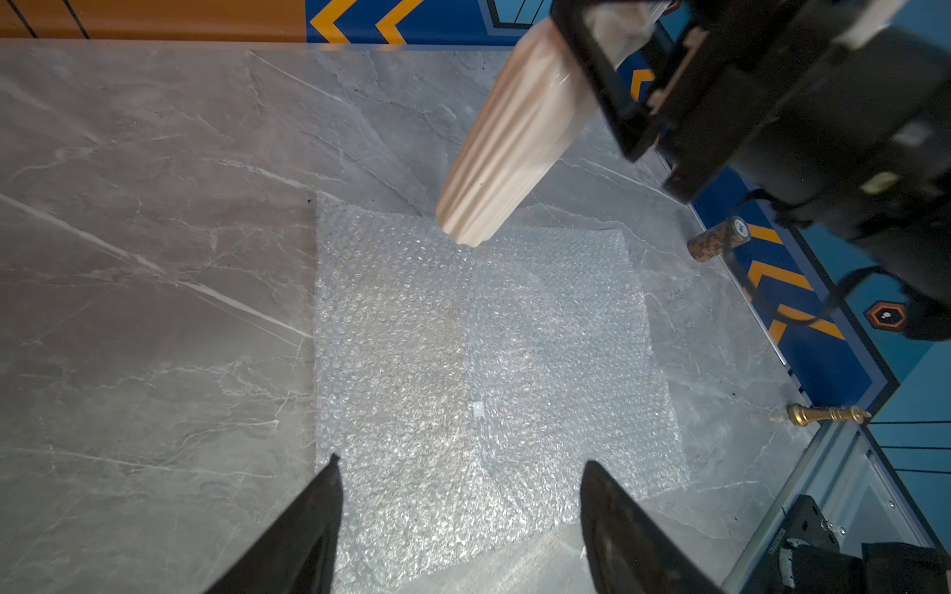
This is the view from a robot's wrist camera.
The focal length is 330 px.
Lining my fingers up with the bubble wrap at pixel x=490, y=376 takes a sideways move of 23 millimeters to the right.
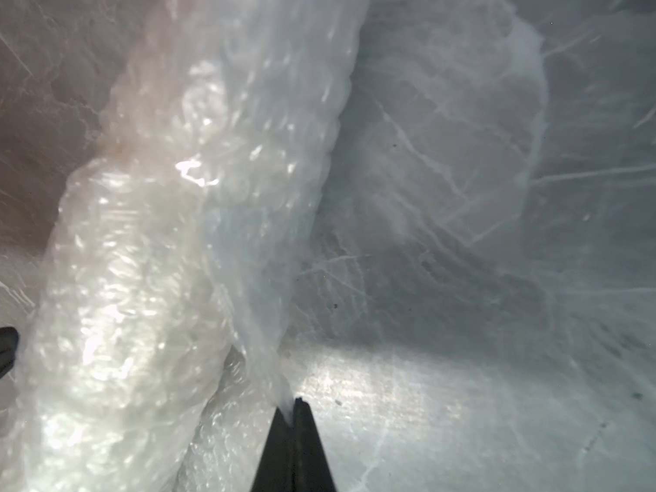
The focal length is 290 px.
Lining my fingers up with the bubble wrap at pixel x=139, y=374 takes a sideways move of 47 millimeters to the left.
